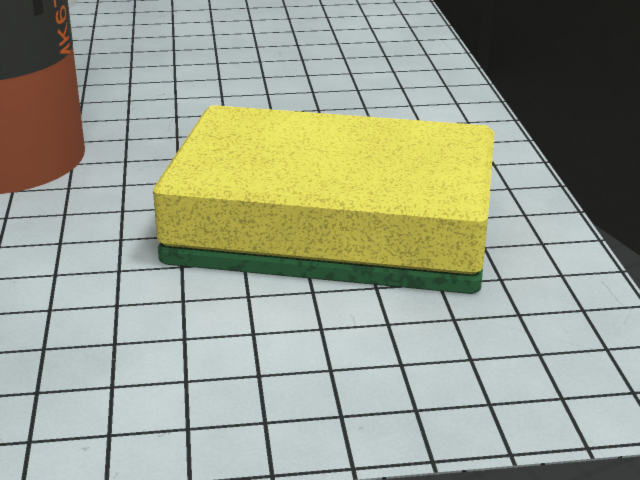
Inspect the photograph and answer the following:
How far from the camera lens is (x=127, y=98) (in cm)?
43.0

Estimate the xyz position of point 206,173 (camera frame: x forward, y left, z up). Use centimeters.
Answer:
(31.4, 3.3, 2.0)

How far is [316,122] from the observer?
34.6 centimetres

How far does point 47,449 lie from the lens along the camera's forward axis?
249 millimetres

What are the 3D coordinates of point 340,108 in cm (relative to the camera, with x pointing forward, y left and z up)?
(42.2, -0.8, 5.2)

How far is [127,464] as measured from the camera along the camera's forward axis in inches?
9.64

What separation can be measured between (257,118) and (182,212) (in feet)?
0.18

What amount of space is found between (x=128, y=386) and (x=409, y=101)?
0.20m

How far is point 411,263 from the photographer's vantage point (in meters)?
0.30

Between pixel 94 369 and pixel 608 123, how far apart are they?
7.447 feet

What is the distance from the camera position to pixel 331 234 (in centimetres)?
30.4

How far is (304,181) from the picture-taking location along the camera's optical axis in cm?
31.0

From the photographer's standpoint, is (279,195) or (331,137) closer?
(279,195)

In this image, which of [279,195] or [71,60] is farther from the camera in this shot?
[71,60]

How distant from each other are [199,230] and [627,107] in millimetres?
2326

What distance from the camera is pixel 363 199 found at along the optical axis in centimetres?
30.0
